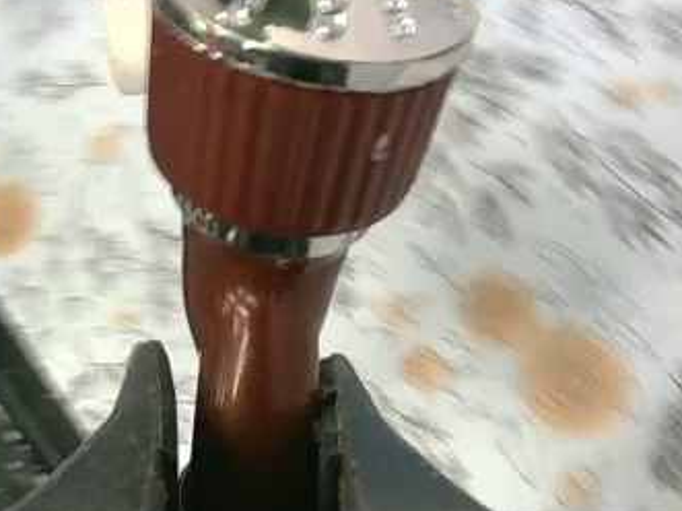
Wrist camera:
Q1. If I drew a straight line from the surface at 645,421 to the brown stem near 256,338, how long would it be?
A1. Approximately 241 mm

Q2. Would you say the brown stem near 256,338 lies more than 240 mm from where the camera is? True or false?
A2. False

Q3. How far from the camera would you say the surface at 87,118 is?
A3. Approximately 412 mm

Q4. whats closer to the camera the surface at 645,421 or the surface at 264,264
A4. The surface at 264,264

